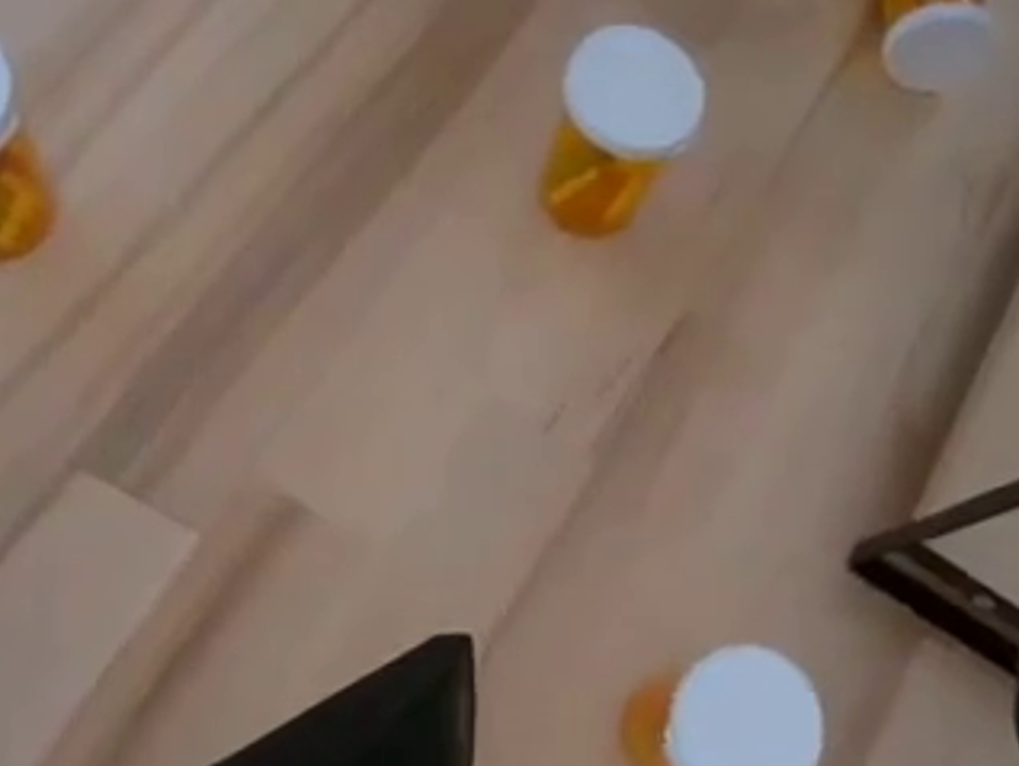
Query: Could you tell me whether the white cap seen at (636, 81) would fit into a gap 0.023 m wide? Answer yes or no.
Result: No
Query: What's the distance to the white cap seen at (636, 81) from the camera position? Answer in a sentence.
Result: The camera depth at the white cap seen at (636, 81) is 0.333 m.
